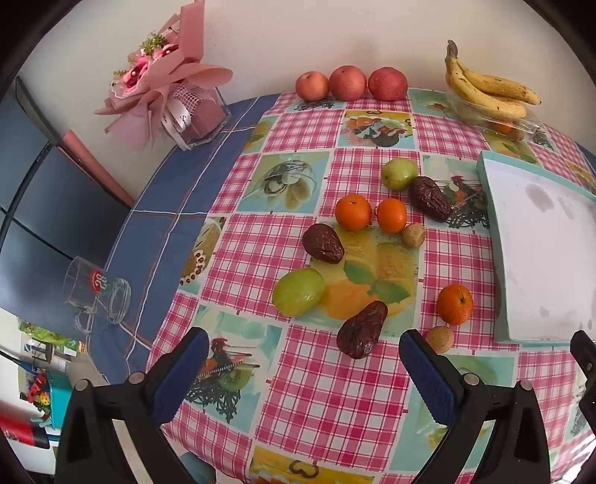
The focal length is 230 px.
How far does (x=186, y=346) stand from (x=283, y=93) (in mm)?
576

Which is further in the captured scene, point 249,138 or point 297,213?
point 249,138

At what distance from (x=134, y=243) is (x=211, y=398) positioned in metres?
0.34

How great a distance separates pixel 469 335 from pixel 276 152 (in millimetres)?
358

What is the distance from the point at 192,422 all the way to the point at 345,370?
181 millimetres

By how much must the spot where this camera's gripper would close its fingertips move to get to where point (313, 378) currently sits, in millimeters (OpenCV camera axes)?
(10, 71, 57)

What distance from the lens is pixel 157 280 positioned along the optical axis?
297 mm

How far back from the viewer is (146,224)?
1.209ft

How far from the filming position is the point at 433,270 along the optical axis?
0.20 metres

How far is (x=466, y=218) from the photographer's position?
210 mm

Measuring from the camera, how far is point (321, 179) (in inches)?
11.25

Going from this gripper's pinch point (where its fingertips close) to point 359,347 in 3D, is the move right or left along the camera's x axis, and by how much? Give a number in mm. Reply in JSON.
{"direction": "right", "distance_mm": 45}

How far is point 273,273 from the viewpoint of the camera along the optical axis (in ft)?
0.81

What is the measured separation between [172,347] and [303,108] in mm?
465

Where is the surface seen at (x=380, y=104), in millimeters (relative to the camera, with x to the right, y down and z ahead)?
(148, -298, 339)

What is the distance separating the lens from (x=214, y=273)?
0.885 feet

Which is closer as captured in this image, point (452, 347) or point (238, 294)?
point (452, 347)

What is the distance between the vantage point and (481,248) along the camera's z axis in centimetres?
19.1

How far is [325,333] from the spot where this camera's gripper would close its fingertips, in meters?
0.09

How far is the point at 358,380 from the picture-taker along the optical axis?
0.582 ft

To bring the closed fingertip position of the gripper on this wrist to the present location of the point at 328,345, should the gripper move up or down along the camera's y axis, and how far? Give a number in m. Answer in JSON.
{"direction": "down", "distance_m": 0.042}

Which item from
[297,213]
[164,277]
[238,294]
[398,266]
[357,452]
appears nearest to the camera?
[357,452]

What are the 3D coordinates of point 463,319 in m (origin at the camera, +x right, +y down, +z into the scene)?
(0.139, 0.050, 0.156)

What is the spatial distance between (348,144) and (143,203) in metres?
0.44

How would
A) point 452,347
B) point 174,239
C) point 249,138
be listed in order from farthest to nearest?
point 249,138 → point 174,239 → point 452,347

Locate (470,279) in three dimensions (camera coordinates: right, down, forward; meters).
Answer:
(0.170, 0.018, 0.184)

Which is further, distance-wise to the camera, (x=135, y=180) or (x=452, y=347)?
(x=135, y=180)
